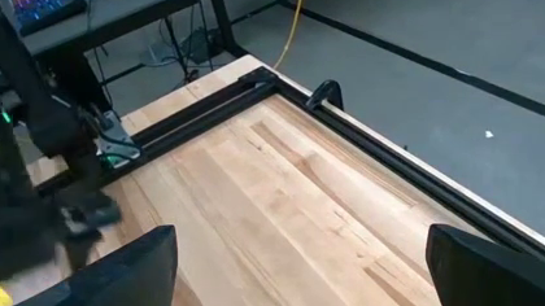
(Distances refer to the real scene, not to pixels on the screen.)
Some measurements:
Can you estimate how far the point at (97, 237) is from the point at (404, 46)? 266.0 centimeters
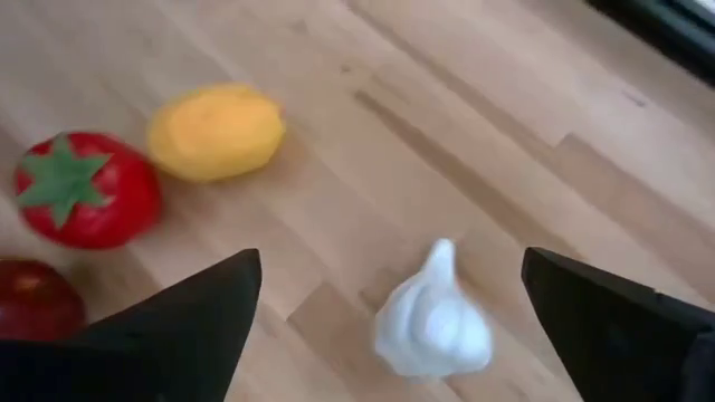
Can you estimate how far the point at (169, 32) is from the point at (236, 200)? 13.9 centimeters
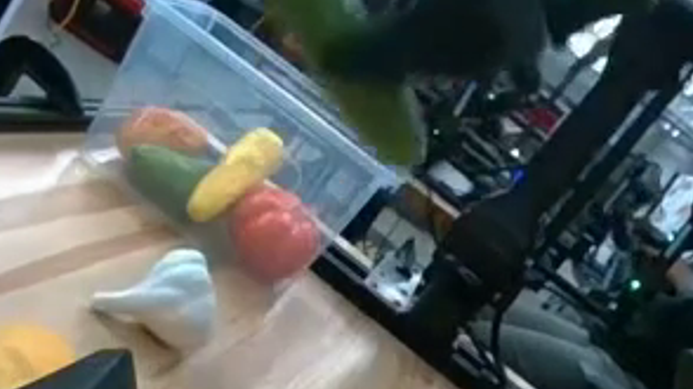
Can you estimate how far the point at (368, 192) is from the point at (639, 81)? 28.8 centimeters
